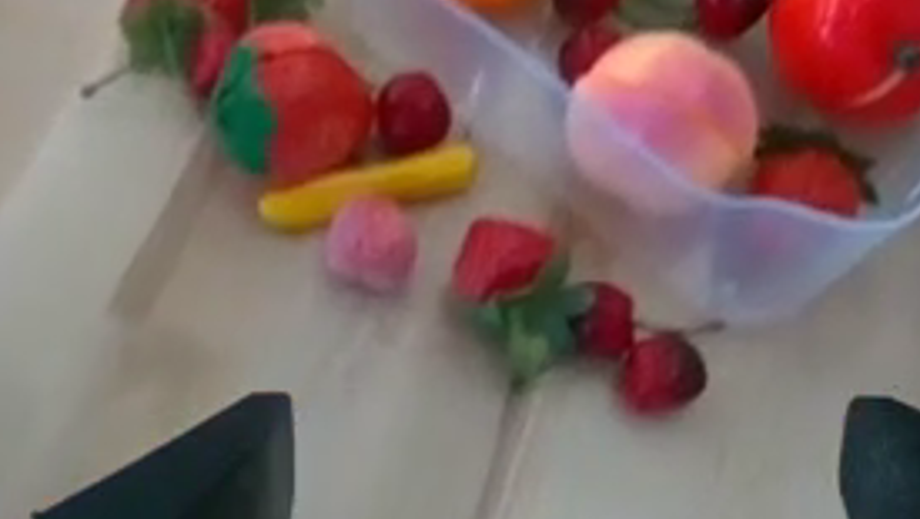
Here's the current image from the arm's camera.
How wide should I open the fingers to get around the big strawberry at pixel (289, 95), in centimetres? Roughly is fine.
4 centimetres
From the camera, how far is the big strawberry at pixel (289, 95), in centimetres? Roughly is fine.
30 centimetres
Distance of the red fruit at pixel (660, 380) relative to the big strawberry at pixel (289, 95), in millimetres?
129 millimetres
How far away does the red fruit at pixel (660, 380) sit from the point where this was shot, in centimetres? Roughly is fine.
30 centimetres
